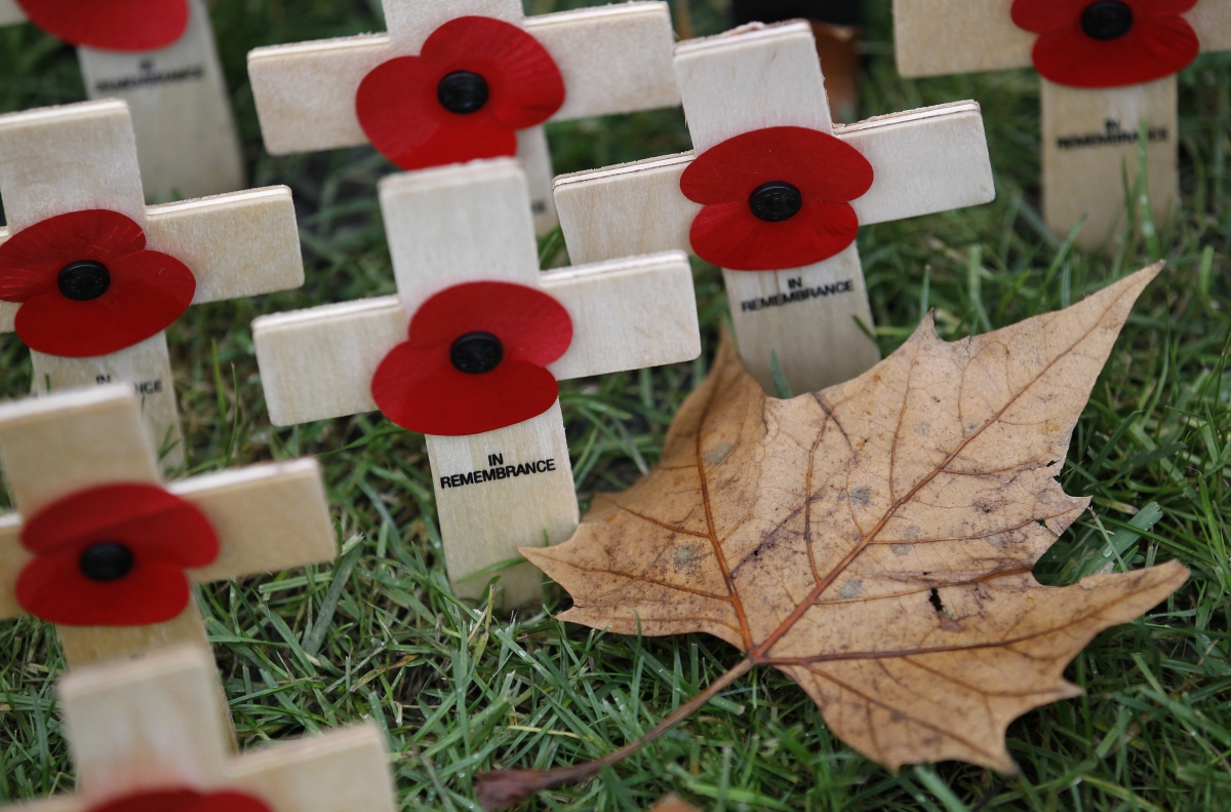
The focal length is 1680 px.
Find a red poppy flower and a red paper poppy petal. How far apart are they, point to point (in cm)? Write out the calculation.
Red poppy flower: pixel (461, 93), depth ~ 30.3 cm
Red paper poppy petal: pixel (124, 525), depth ~ 23.8 cm
Gap across the image ~ 8.4 cm
Depth gap = 30.3 - 23.8 = 6.5 cm
Straight-line distance = sqrt(gap across the image**2 + depth gap**2) = sqrt(8.4**2 + 6.5**2) = 10.6 cm
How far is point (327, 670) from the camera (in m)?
0.279
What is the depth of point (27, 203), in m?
0.272
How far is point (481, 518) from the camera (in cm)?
27.7
